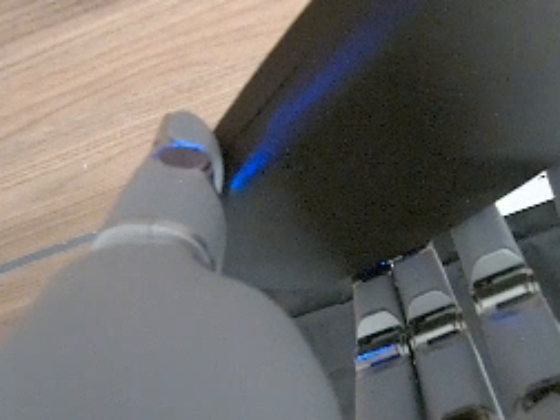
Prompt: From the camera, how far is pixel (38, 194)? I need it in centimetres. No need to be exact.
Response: 44

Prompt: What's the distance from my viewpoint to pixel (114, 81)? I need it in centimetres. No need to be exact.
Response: 35

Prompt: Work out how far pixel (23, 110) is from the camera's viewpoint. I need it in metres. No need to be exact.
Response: 0.35

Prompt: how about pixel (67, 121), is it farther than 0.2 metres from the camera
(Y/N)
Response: Y

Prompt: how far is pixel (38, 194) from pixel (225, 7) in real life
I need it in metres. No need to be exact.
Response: 0.23

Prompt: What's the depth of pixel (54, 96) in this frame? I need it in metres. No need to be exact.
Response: 0.35

